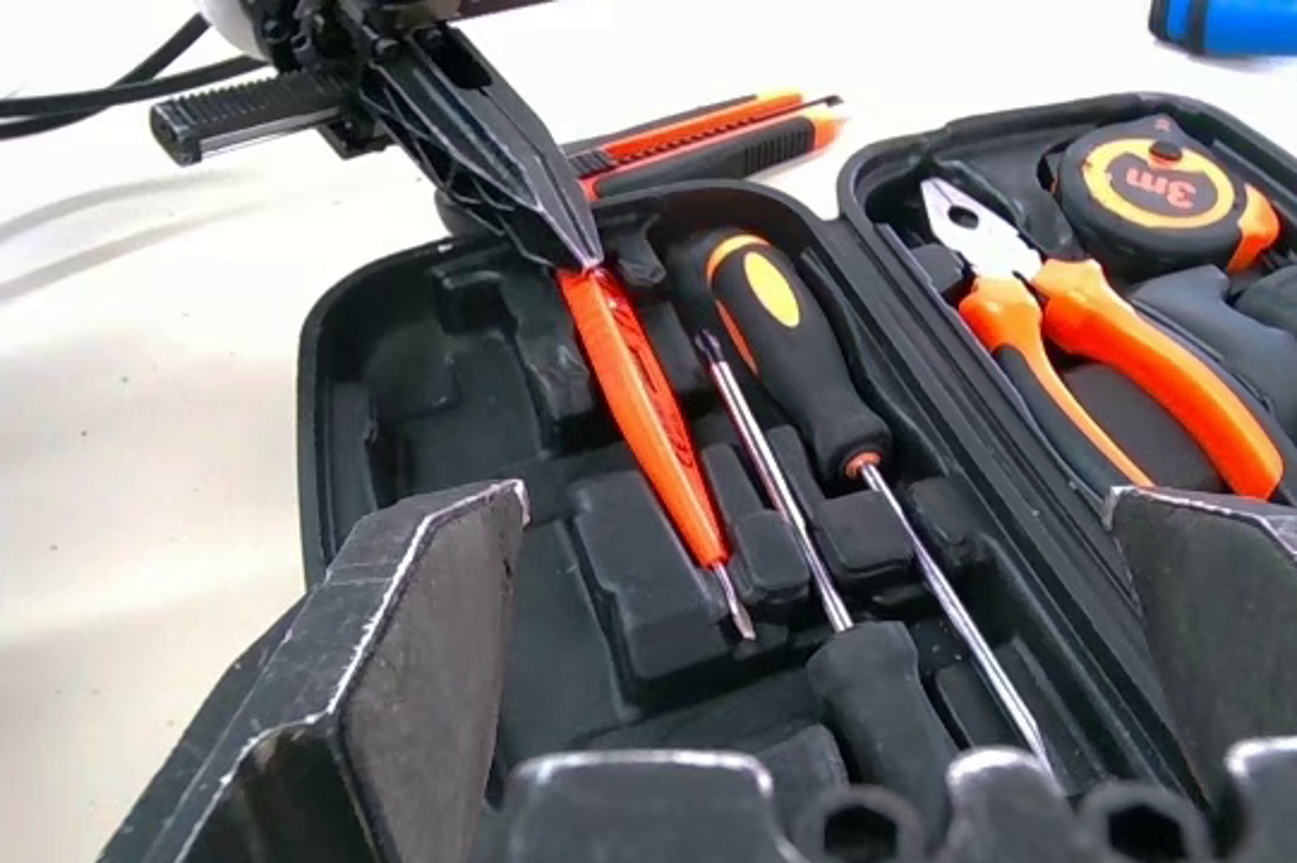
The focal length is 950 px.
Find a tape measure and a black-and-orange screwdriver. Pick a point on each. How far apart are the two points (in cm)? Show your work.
Tape measure: at (1154, 207), depth ≈ 21.5 cm
Black-and-orange screwdriver: at (631, 379), depth ≈ 17.9 cm
Difference in the image plane ≈ 12.3 cm
Depth difference = 21.5 - 17.9 = 3.6 cm
Total distance = √(difference in the image plane² + depth difference²) = √(12.3² + 3.6²) = 12.8 cm
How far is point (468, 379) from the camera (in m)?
0.200
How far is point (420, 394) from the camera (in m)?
0.196
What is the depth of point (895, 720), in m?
0.135
